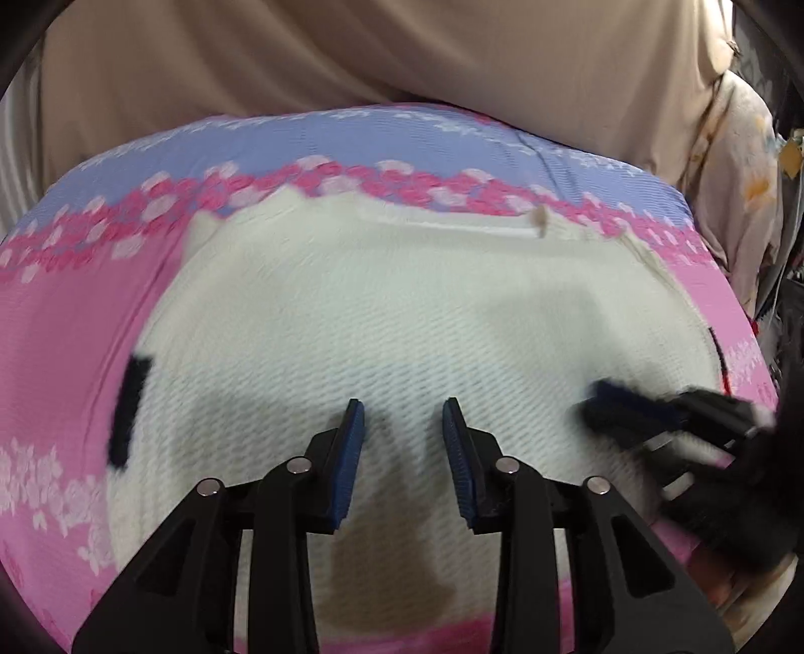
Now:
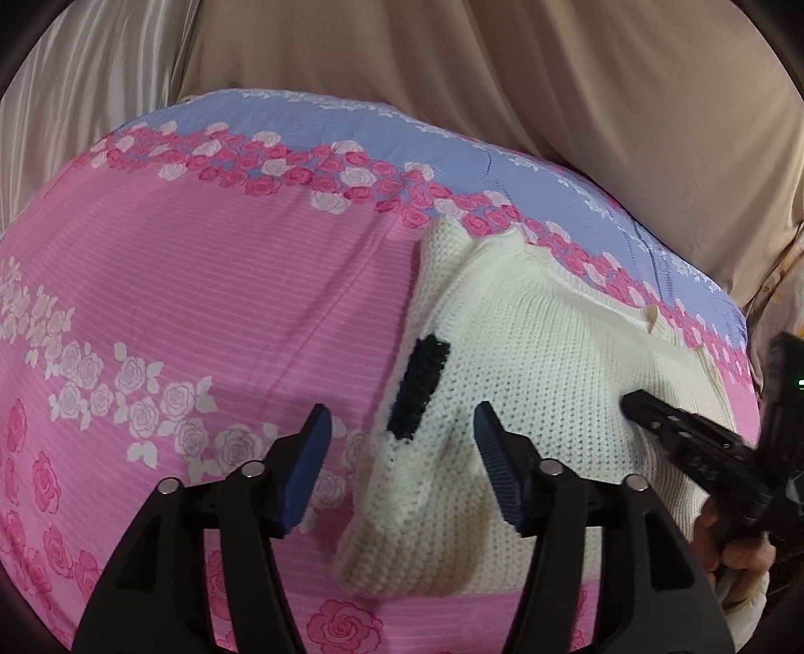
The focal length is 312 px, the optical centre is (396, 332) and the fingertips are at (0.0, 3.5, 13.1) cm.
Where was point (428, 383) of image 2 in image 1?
[128, 408]
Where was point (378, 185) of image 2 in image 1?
[174, 206]
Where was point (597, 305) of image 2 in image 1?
[447, 230]
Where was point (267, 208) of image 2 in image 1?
[84, 276]
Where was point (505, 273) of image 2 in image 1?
[255, 246]
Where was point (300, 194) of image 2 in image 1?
[107, 251]
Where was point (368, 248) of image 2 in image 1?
[149, 280]
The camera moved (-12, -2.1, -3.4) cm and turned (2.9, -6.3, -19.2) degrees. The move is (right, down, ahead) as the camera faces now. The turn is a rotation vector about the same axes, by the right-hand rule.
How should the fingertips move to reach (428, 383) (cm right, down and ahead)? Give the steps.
Same point in image 1: (128, 408)
Lens distortion: too large to triangulate
Estimated depth ~ 13.4 cm
Right of the camera = (x - centre x) * depth / focal length = (428 - 396) * 13.4 / 312 = 1.4 cm
Down from the camera = (y - centre y) * depth / focal length = (383 - 332) * 13.4 / 312 = 2.2 cm
Offset = (right, down, depth) - fingertips = (1.4, 2.2, 13.4) - (0.0, 3.5, 13.1) = (1.4, -1.3, 0.3) cm
Would closing now pinch that exact spot? maybe
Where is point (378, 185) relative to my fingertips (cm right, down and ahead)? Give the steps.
Same point in image 1: (174, 206)
Lens distortion: too large to triangulate
Estimated depth ~ 28.4 cm
Right of the camera ~ -1.9 cm
Down from the camera ~ -14.5 cm
Offset = (right, down, depth) - fingertips = (-1.9, -14.5, 28.4) - (0.0, 3.5, 13.1) = (-1.9, -18.0, 15.3) cm
Would closing now pinch that exact spot? no
